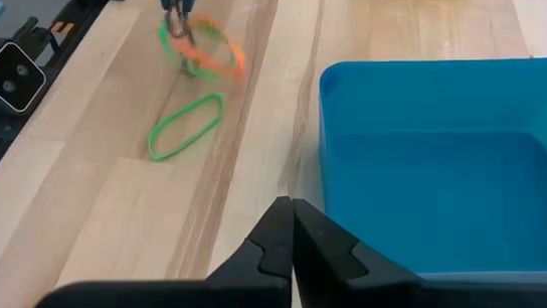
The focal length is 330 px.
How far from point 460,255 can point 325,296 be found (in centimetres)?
18.3

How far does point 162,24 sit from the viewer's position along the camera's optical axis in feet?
1.064

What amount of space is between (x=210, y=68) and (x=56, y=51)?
155 millimetres

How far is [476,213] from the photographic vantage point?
0.225 m

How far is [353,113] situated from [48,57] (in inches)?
11.12

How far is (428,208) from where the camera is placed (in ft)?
0.746

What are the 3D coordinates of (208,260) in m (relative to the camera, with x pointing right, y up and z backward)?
(-0.042, -0.069, -0.210)

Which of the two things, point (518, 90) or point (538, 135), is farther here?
point (538, 135)

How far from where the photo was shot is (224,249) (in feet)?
0.700

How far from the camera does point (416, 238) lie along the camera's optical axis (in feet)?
0.712

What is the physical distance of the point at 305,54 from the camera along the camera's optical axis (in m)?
0.303

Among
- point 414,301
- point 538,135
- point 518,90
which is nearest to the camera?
point 414,301

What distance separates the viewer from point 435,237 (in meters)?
0.217

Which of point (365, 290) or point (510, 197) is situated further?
point (510, 197)

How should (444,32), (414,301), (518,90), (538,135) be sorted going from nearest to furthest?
1. (414,301)
2. (518,90)
3. (538,135)
4. (444,32)

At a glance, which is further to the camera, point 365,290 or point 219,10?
point 219,10

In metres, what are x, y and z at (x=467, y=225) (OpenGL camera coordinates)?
(0.129, -0.048, -0.221)

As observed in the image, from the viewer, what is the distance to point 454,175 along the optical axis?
0.787 ft

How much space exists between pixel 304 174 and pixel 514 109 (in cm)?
16.2

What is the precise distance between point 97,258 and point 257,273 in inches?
7.67

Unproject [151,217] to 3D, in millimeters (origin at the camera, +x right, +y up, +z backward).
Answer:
(-85, -44, -224)

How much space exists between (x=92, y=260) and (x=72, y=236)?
0.079 ft

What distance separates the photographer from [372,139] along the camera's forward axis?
255 millimetres
